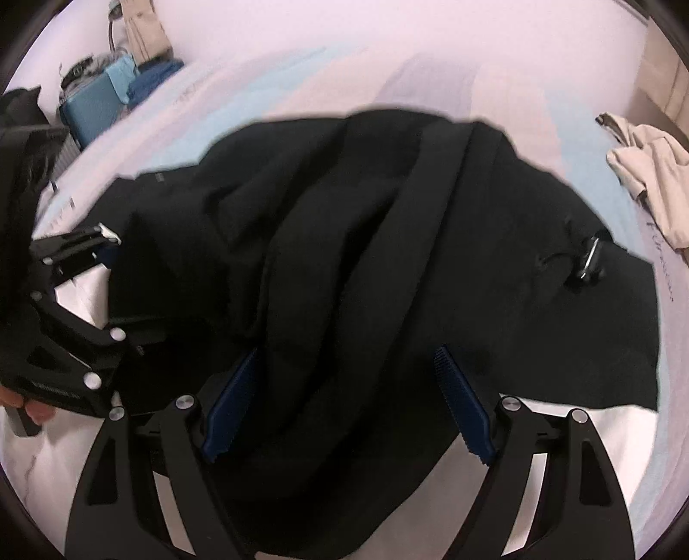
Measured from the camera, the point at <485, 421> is 0.063 meters away.
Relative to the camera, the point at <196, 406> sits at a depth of 0.064 meters.
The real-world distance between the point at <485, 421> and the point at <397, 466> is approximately 0.057 meters.
